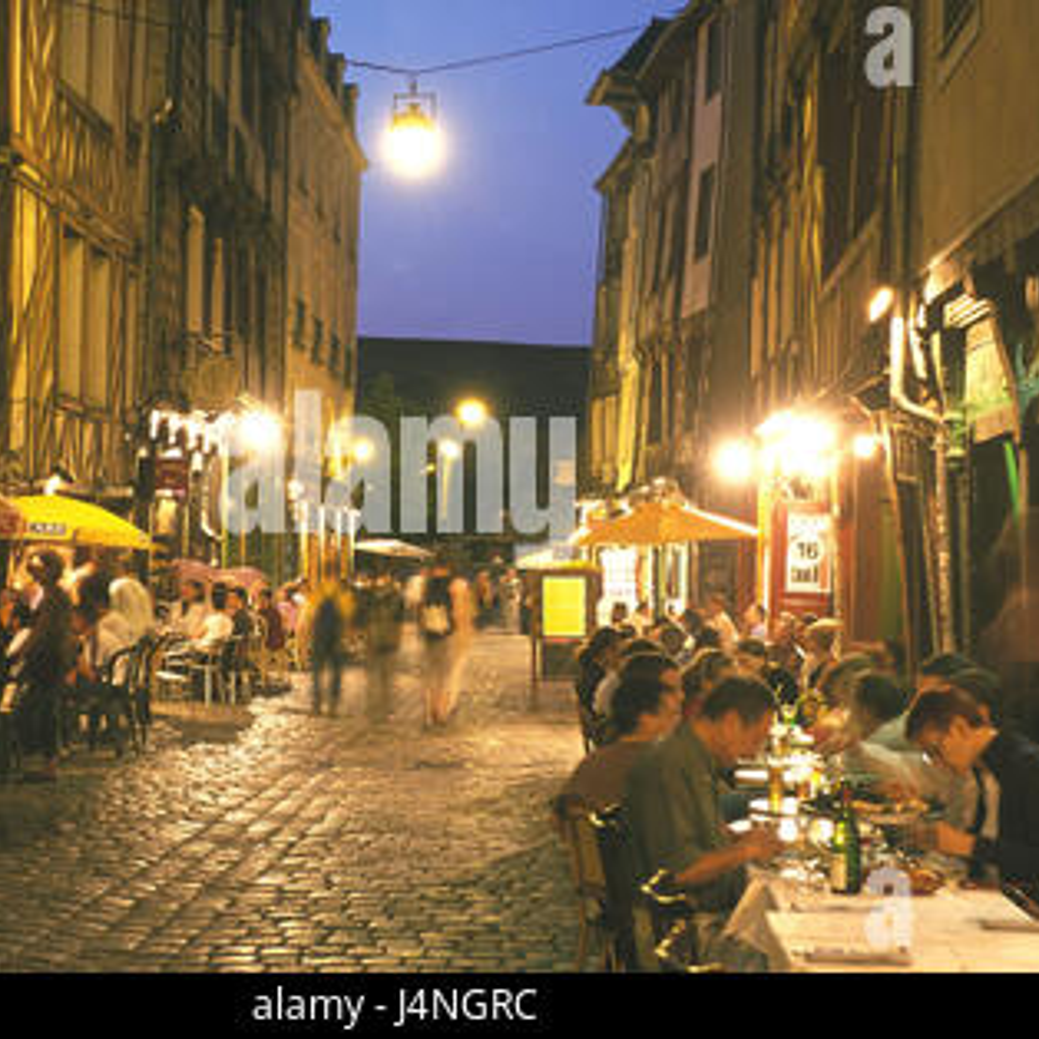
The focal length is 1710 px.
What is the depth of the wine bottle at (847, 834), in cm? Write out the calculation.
Opposite edges: (846, 787), (848, 893)
Real size ~ 31.2 cm
Size in pixels = sqrt((848 - 846)**2 + (893 - 787)**2) = 106 px
Distance = focal length * real size / size in pixels = 1710 * 31.2 / 106 = 503.3 cm
